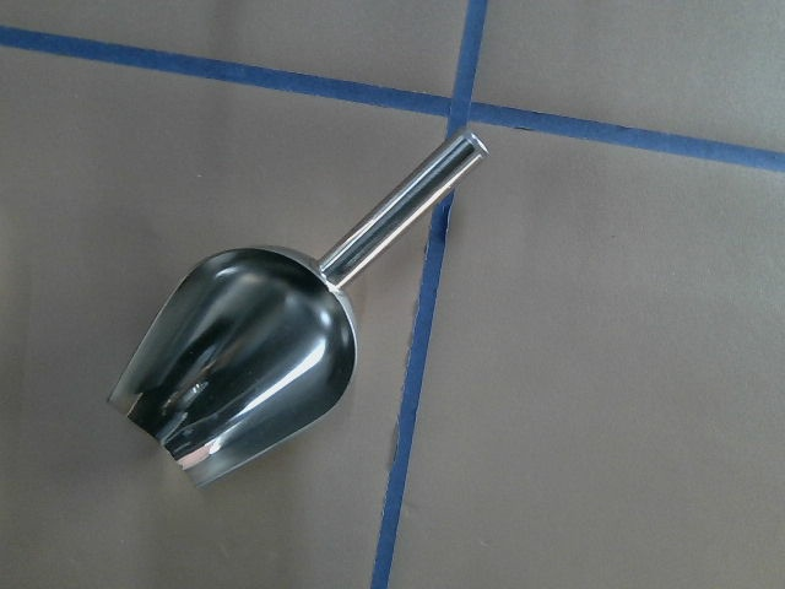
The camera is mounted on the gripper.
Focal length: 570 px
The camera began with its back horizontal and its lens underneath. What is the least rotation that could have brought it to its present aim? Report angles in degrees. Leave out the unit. 8
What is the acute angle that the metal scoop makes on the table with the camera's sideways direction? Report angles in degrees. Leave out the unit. 42
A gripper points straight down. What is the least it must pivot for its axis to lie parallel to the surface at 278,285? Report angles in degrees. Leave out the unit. 75
